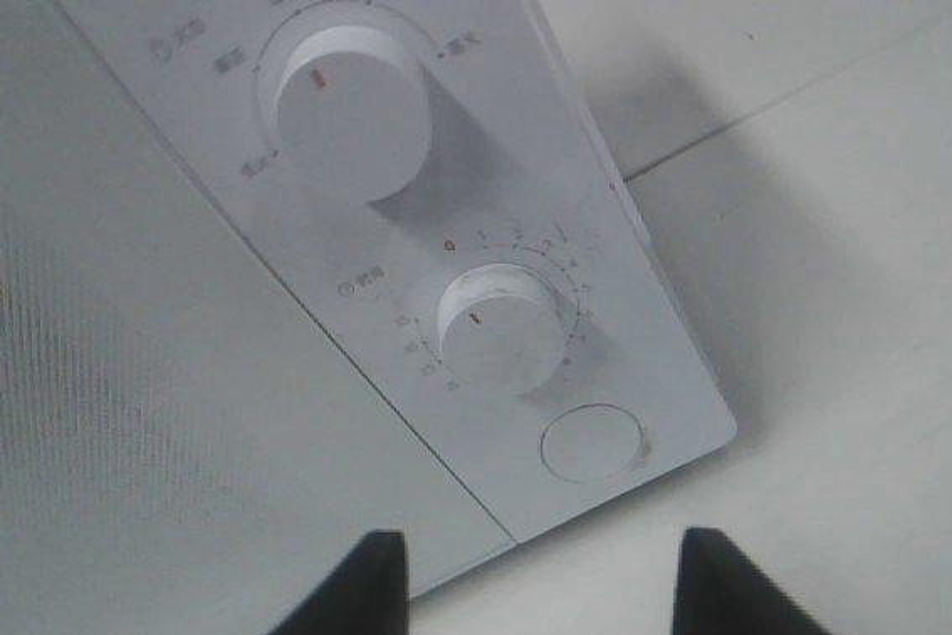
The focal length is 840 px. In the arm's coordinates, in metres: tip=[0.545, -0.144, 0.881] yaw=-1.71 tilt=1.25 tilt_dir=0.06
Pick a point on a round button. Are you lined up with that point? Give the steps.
Round button: pixel (591, 444)
Where the gripper would land if lowered vertically: below the picture
Error right in the picture ≈ -0.037 m
Error up in the picture ≈ 0.129 m
Picture right, in the arm's axes = (cos(yaw), sin(yaw)) = (cos(-1.71), sin(-1.71)) = (-0.139, -0.990)
Picture up, in the arm's axes = (-sin(yaw), cos(yaw)) = (0.990, -0.139)
Move = error right * picture right + error up * picture up = -0.037 * (-0.139, -0.990) + 0.129 * (0.990, -0.139) = (0.133, 0.019) m
Target = tip + move = (0.545, -0.144) + (0.133, 0.019) = (0.678, -0.125) m
Distance to move = sqrt(0.133^2 + 0.019^2) = 0.134 m
Lined up (within 0.02 m)? 0.134 >= 0.02, so no
